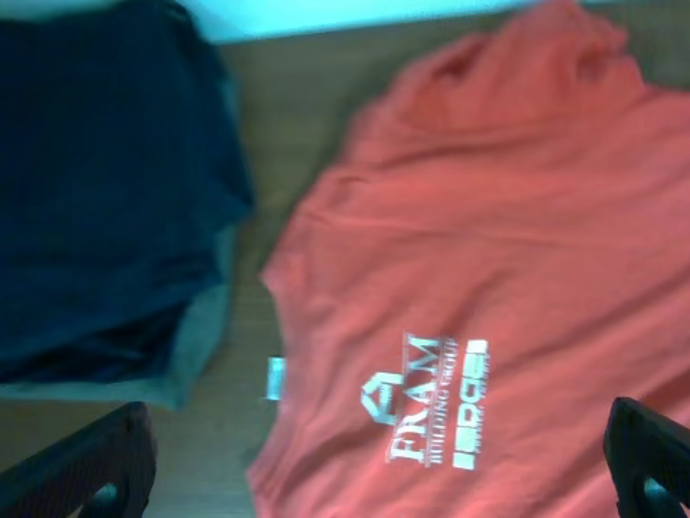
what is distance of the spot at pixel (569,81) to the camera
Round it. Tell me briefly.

34 centimeters, roughly.

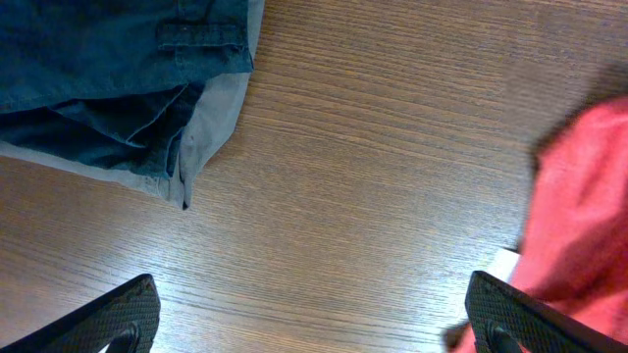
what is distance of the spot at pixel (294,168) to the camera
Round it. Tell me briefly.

23 centimeters, roughly.

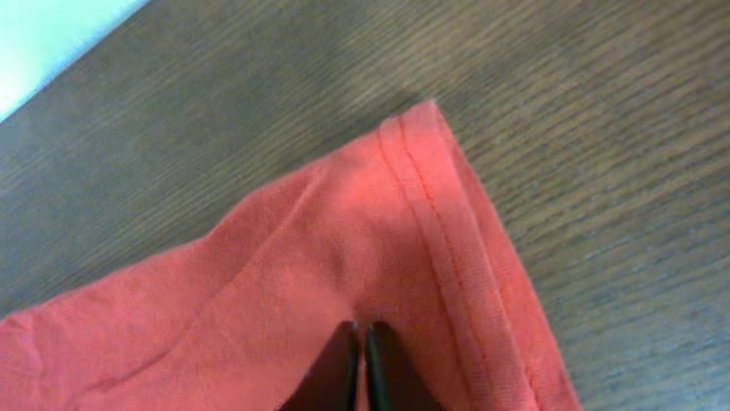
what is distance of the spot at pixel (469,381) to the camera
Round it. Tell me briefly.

9 centimeters, roughly.

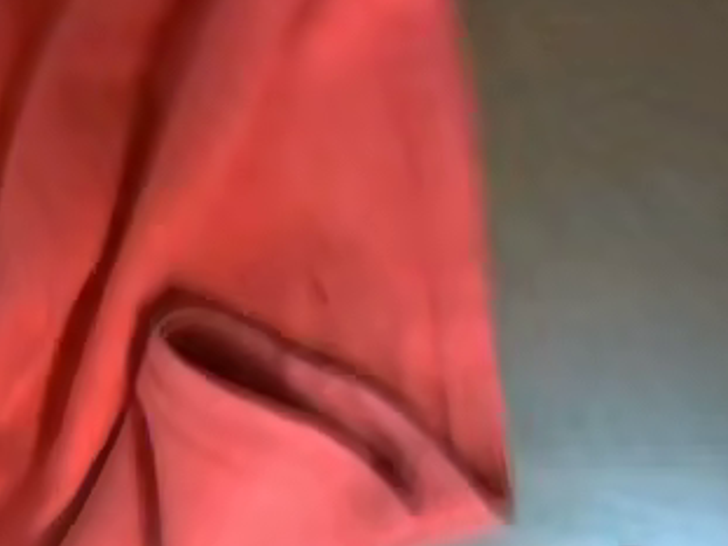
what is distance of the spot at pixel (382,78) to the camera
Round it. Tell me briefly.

21 centimeters, roughly.

